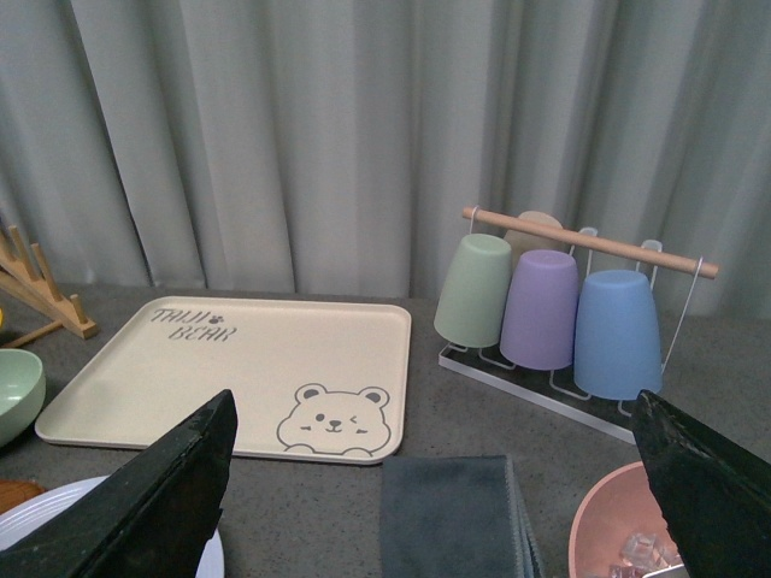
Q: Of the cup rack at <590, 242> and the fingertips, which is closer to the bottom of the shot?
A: the fingertips
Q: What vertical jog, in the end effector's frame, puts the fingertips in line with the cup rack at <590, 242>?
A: 12.4 centimetres down
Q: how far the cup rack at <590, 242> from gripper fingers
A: 43.1 centimetres
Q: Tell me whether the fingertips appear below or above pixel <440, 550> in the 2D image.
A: above
